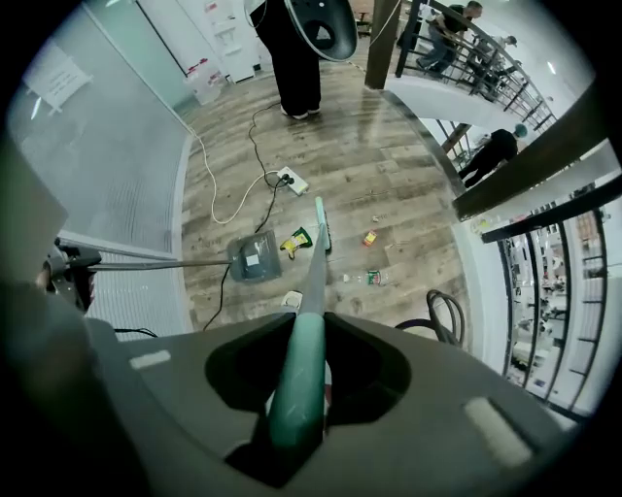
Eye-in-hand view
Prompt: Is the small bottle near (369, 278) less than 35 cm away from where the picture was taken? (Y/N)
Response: N

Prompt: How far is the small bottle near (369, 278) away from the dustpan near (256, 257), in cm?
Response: 61 cm

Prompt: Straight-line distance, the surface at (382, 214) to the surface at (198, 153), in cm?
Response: 161 cm

